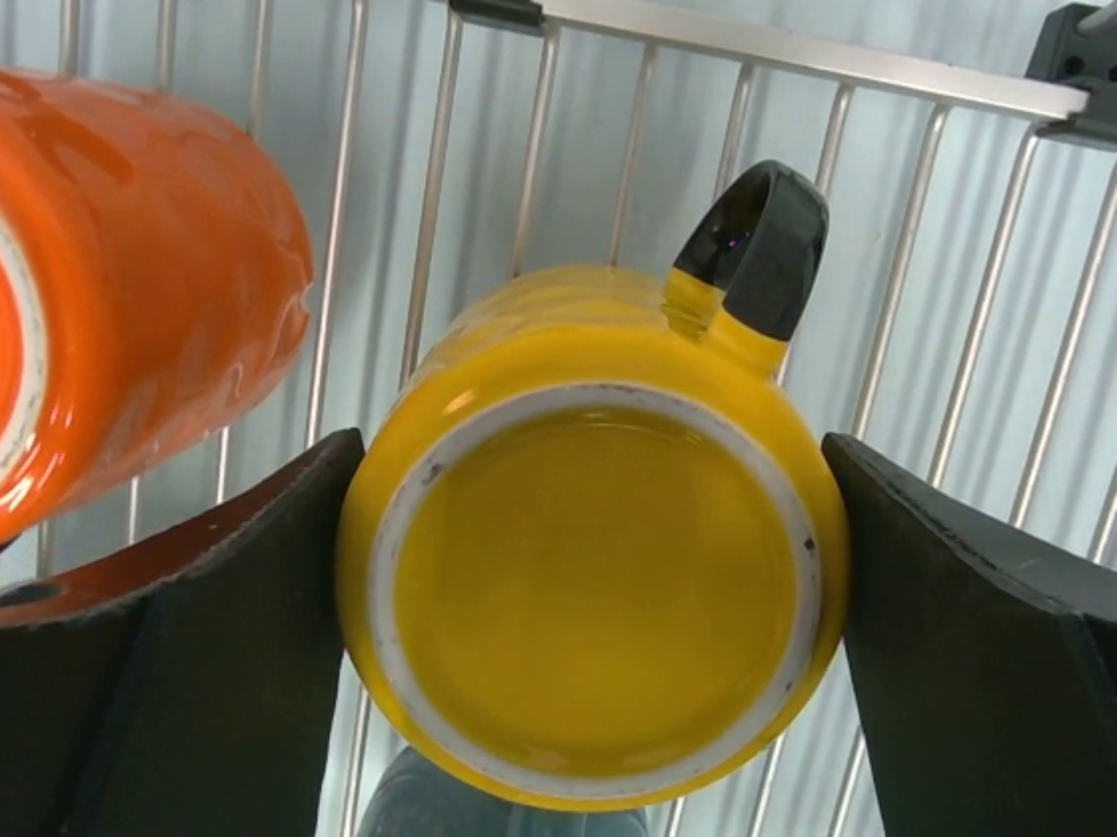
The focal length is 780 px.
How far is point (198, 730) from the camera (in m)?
0.080
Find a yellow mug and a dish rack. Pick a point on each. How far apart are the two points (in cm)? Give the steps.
Yellow mug: pixel (590, 558), depth ≈ 11.9 cm
Dish rack: pixel (1022, 332), depth ≈ 23.6 cm
Difference in the image plane ≈ 13.5 cm
Depth difference = 23.6 − 11.9 = 11.7 cm
Total distance = √(difference in the image plane² + depth difference²) = √(13.5² + 11.7²) = 17.9 cm
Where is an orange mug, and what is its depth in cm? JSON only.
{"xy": [138, 262], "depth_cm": 12.9}
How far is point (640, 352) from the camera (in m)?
0.112
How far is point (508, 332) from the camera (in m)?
0.117
